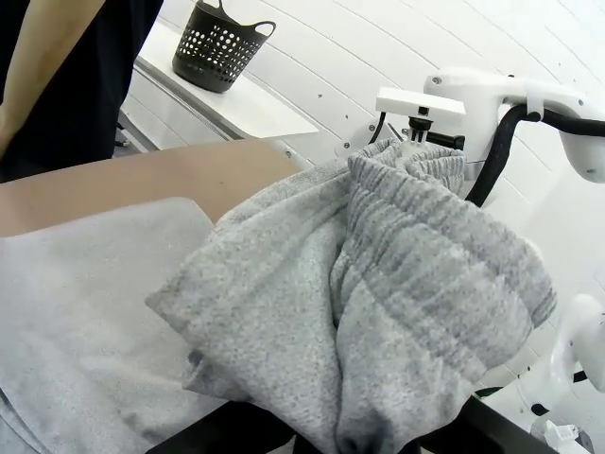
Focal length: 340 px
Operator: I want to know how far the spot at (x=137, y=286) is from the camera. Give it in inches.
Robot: Around 10.7 in.
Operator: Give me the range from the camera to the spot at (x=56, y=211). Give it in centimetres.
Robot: Around 26.6 cm.
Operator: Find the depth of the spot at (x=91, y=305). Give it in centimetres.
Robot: Around 22.8 cm.
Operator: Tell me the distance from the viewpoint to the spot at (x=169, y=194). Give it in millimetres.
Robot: Around 397 mm.
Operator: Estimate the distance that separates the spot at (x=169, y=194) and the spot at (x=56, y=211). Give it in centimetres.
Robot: Around 15.1 cm.
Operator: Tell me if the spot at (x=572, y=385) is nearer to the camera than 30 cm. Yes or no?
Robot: No.
